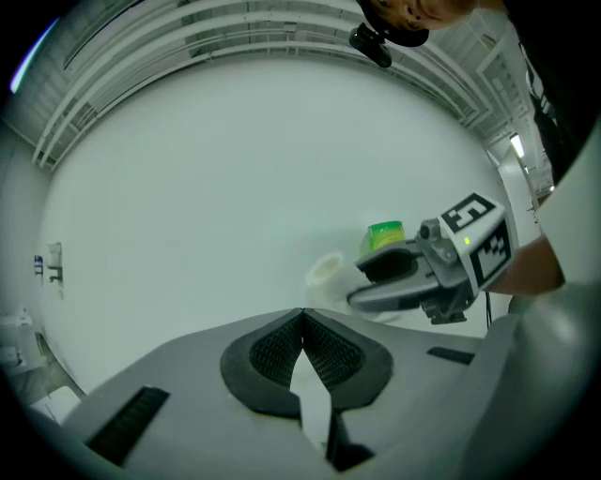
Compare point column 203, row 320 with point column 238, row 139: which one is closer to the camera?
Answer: point column 203, row 320
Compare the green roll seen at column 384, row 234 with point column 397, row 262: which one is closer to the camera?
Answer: point column 397, row 262
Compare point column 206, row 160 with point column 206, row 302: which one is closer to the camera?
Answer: point column 206, row 302
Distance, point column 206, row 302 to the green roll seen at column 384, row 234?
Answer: approx. 472mm
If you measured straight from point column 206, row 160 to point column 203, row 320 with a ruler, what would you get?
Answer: approx. 466mm
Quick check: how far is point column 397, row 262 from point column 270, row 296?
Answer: approx. 280mm
